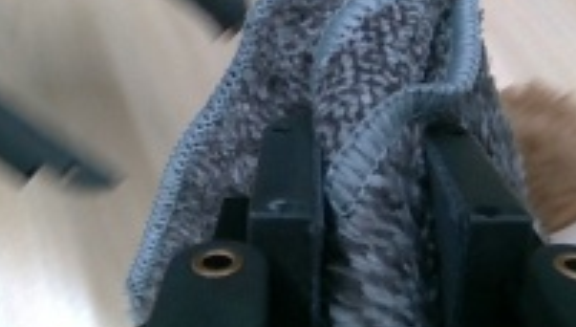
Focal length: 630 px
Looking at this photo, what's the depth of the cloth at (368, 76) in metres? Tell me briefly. In this image, the depth of the cloth at (368, 76) is roughly 0.093 m.
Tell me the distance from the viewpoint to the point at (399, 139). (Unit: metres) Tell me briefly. Measured from the camera, the point at (399, 139) is 0.088 m away.
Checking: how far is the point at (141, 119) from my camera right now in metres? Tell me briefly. The point at (141, 119) lies at roughly 0.275 m from the camera.
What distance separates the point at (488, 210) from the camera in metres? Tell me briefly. From the lens, the point at (488, 210) is about 0.072 m away.
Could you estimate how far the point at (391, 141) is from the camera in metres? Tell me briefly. Along the camera's viewing axis, the point at (391, 141) is 0.088 m out.
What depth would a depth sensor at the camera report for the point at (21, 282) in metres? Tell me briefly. Along the camera's viewing axis, the point at (21, 282) is 0.243 m out.
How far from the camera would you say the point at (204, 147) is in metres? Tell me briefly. Measured from the camera, the point at (204, 147) is 0.121 m away.
